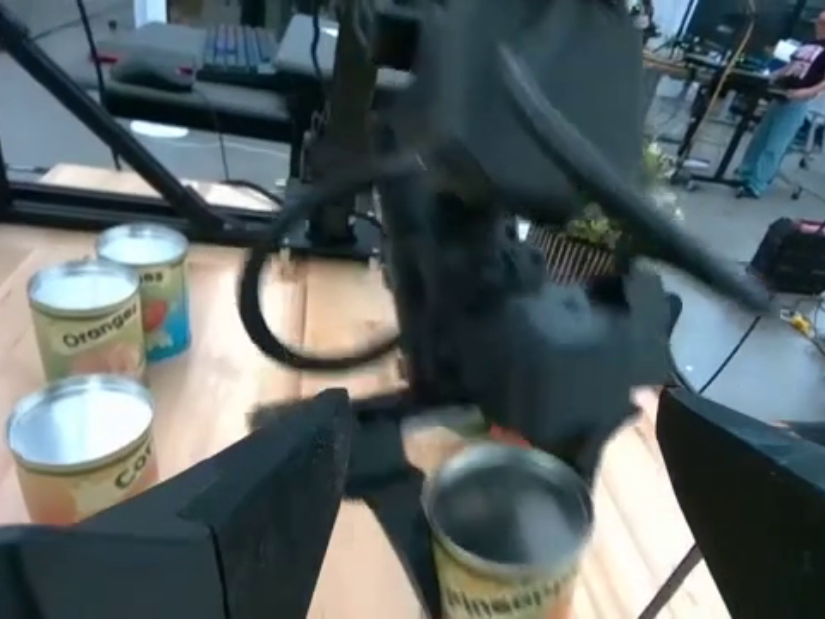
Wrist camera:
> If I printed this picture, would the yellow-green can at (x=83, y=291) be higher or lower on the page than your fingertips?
In the picture, the yellow-green can at (x=83, y=291) appears higher than the fingertips.
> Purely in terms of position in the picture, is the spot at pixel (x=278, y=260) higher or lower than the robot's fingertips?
The spot at pixel (x=278, y=260) is higher in the picture.
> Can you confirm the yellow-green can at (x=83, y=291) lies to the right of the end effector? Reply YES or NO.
NO
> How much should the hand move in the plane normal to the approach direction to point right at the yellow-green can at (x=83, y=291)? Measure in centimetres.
Move the gripper 27.1 centimetres left and 6.4 centimetres down.
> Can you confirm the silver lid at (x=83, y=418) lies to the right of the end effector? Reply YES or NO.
NO
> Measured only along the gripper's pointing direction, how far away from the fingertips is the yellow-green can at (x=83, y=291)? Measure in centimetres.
26.4 centimetres from the fingertips.
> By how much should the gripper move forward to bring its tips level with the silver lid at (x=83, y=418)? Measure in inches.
6.3 inches in the pointing direction.
